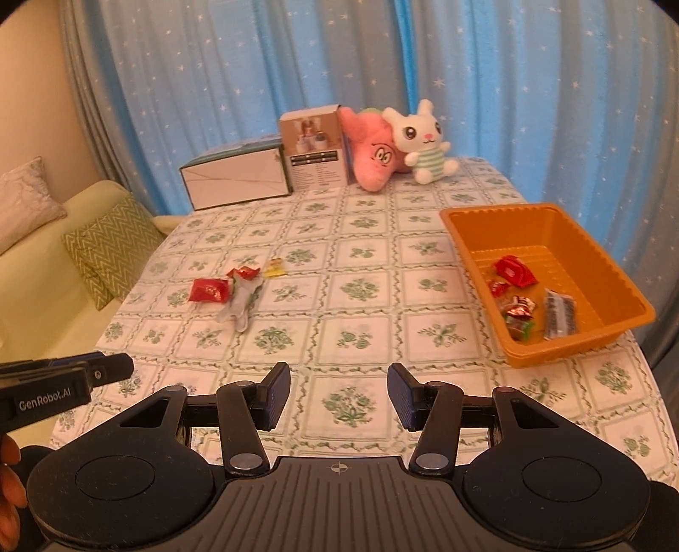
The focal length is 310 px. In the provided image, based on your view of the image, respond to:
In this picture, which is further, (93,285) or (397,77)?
(93,285)

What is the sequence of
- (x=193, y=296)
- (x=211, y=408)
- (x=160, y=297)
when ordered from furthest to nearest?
(x=160, y=297), (x=193, y=296), (x=211, y=408)

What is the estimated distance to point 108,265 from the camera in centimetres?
105.8

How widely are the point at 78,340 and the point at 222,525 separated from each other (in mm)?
1392

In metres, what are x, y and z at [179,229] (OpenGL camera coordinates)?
(-0.387, 0.158, -0.696)

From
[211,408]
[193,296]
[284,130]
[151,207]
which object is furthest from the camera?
[151,207]

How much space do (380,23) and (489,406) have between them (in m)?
0.887

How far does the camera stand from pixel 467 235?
0.447 m

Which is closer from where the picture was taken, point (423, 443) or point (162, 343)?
point (423, 443)

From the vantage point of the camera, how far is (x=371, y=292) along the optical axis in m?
0.428

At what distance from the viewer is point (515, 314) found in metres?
0.332

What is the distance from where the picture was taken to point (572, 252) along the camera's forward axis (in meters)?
0.373

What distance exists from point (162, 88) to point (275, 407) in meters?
1.414

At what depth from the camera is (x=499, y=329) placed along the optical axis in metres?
0.263

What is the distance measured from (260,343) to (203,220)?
46.0 cm

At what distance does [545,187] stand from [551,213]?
539 millimetres

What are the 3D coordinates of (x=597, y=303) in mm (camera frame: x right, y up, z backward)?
(343, -13, -317)

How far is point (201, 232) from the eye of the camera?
0.653 metres

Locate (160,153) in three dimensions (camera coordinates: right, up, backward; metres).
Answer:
(-0.810, 0.641, -1.179)

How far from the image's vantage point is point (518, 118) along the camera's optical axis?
701 millimetres

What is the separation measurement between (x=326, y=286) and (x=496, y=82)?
768mm

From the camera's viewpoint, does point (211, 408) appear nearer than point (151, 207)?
Yes

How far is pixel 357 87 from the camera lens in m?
0.781
